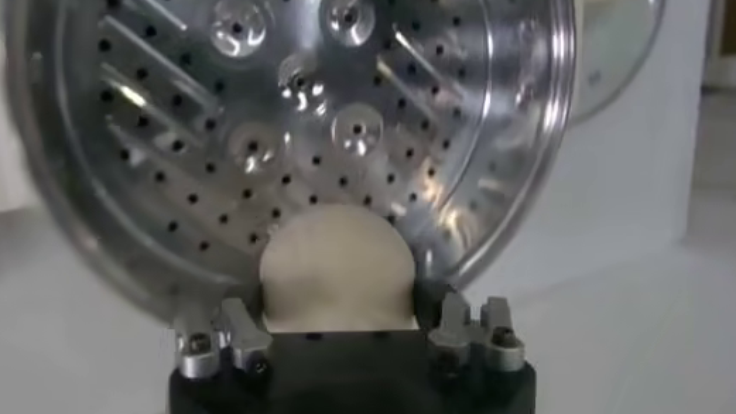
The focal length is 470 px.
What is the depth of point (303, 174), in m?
0.318
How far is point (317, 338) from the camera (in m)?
0.165
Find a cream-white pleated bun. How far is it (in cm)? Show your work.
Position in the image: (338, 262)
Edge pixels: (260, 270), (412, 266)
Size in the image = √((412 - 260)² + (270 - 266)²) = 152 px
Actual size ≈ 7.6 cm
Distance = focal length · actual size / size in the image = 470 · 7.6 / 152 = 23.5 cm
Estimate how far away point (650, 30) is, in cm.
55.5
